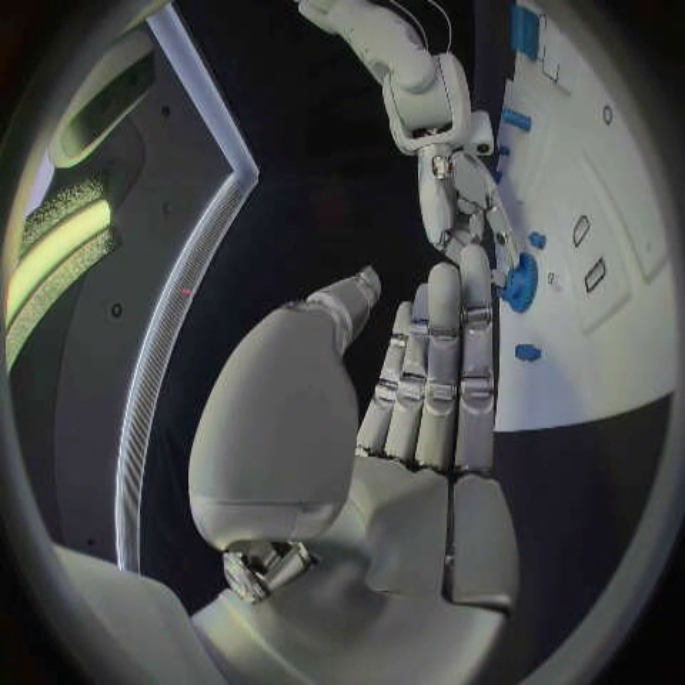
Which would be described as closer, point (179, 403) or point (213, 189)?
point (179, 403)

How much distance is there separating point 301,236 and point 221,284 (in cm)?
58.9

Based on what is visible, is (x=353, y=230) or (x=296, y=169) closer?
(x=353, y=230)

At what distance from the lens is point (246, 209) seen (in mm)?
1380

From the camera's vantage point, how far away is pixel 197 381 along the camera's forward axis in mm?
872

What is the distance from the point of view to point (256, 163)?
1.511 metres

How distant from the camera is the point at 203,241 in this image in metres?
1.141

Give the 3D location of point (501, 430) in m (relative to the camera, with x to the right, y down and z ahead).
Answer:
(0.208, 0.094, 0.196)

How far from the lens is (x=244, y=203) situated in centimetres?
143.7

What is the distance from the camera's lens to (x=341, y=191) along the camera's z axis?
41.52 inches

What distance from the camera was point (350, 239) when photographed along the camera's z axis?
0.919 m

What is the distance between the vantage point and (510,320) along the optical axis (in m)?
0.217

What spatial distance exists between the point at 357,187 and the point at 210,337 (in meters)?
1.126

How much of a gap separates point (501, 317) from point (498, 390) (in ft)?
0.301

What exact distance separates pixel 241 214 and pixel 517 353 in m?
1.838

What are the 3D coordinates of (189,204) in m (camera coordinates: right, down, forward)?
(-1.197, -0.840, 1.035)

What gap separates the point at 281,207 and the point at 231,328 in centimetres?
77.2

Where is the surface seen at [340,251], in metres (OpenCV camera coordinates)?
(-0.028, -0.359, 0.915)

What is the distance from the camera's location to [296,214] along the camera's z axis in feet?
3.655

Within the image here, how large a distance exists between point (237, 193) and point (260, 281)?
3.597 ft

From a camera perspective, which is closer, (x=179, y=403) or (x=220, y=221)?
(x=179, y=403)
